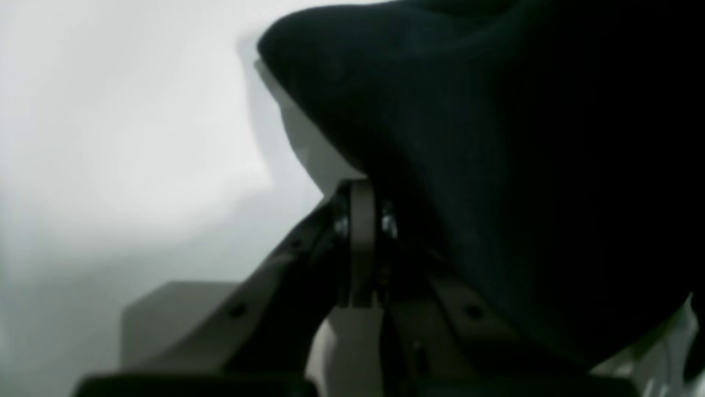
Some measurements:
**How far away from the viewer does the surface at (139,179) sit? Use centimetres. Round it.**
approximately 11 centimetres

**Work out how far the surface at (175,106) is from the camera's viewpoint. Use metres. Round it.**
approximately 0.11 metres

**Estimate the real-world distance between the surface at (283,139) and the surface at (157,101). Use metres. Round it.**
approximately 0.05 metres

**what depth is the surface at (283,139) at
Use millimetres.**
approximately 118 millimetres

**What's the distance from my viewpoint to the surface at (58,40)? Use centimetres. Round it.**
approximately 11 centimetres

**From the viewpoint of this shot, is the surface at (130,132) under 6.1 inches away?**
yes

